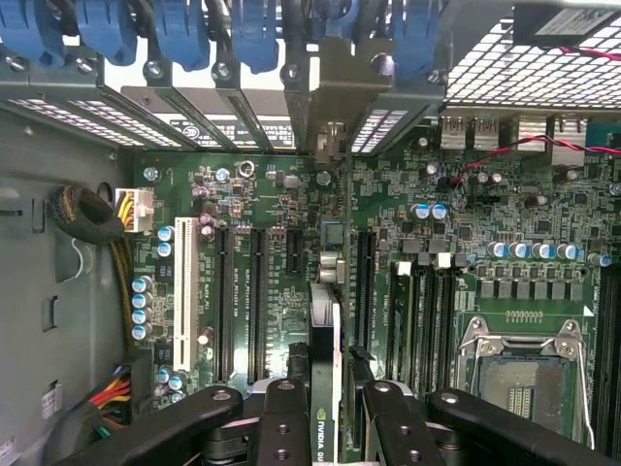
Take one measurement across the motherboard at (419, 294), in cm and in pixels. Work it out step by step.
Actual size ≈ 27.0 cm
Edge pixels: (136, 294), (600, 294)
Size in the image = 600 - 136 = 464 px
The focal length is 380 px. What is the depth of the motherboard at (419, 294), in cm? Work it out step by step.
Distance from the camera = focal length × actual size / size in the image = 380 × 27.0 / 464 = 22.1 cm
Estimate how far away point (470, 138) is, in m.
0.206
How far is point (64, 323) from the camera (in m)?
0.175
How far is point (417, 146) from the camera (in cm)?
21.7
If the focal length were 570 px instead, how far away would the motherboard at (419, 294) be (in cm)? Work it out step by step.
Distance from the camera = focal length × actual size / size in the image = 570 × 27.0 / 464 = 33.2 cm
